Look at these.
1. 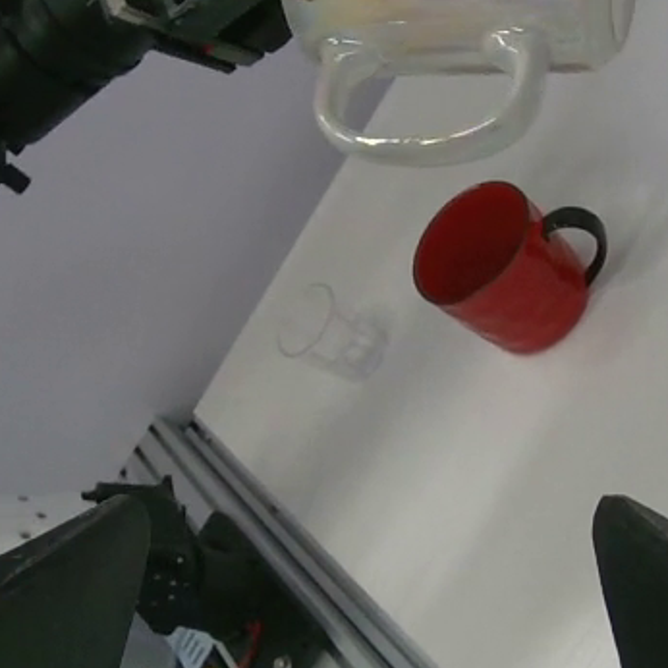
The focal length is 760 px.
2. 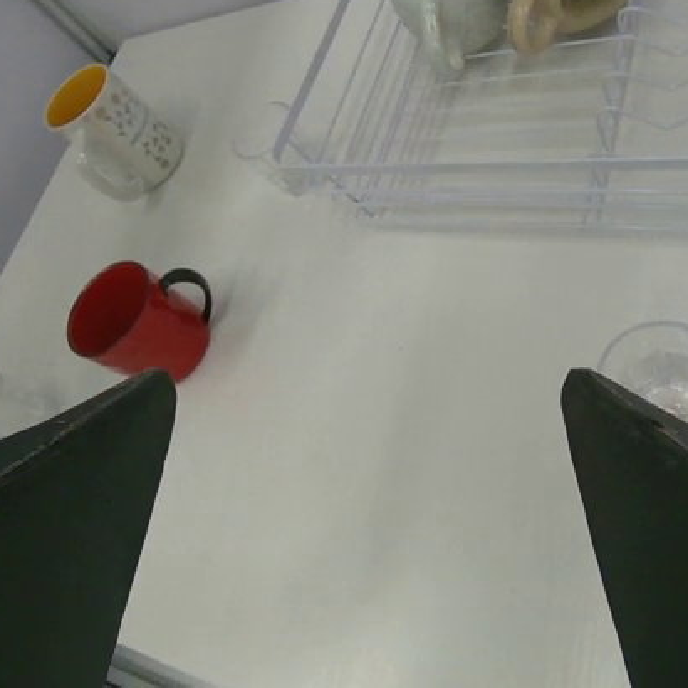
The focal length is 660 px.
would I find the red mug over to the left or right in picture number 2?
left
